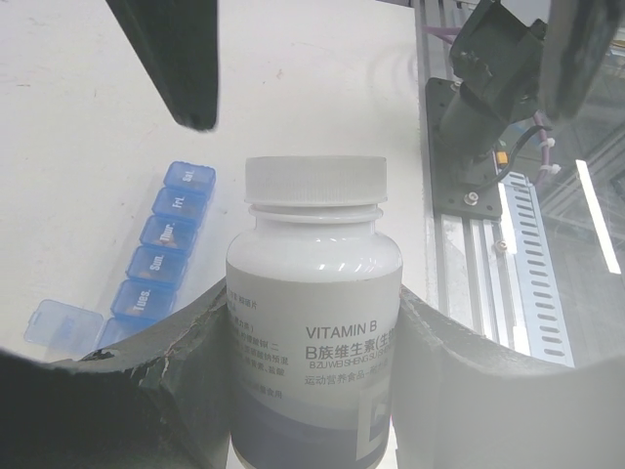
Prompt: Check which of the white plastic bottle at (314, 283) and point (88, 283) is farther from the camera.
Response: Point (88, 283)

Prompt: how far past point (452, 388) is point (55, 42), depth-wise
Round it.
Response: Approx. 35 cm

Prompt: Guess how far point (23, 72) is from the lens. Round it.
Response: Approx. 39 cm

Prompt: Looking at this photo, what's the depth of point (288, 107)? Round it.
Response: Approx. 42 cm

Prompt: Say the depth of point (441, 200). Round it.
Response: Approx. 37 cm

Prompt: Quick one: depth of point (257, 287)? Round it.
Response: Approx. 9 cm

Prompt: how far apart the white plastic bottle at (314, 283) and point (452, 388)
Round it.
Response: Approx. 4 cm

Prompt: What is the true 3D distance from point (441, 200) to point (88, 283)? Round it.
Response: Approx. 32 cm

